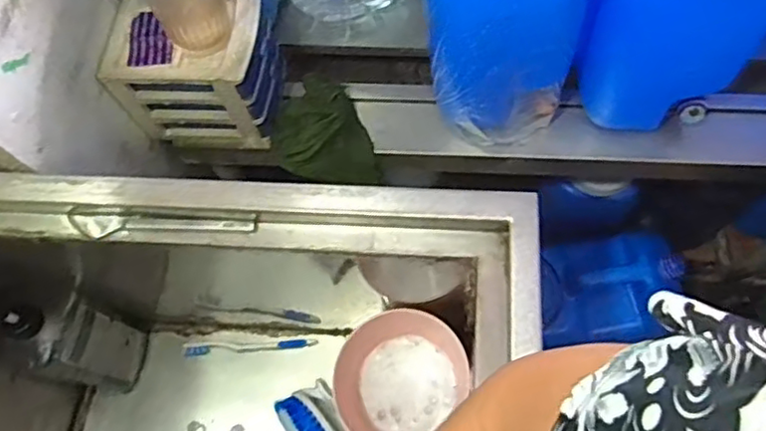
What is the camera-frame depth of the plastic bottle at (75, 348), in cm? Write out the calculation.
Edge pixels: (0, 323), (146, 356)
True span parallel to the image plane ≈ 18.0 cm
Apparent span = √((146 − 0)² + (356 − 323)²) = 150 px
Focal length ≈ 640 px
Distance = focal length × true span ÷ apparent span = 640 × 18.0 ÷ 150 = 76.8 cm
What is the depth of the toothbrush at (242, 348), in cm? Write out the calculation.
Edge pixels: (183, 350), (314, 343)
True span parallel to the image plane ≈ 18.3 cm
Apparent span = √((314 − 183)² + (350 − 343)²) = 131 px
Distance = focal length × true span ÷ apparent span = 640 × 18.3 ÷ 131 = 89.4 cm
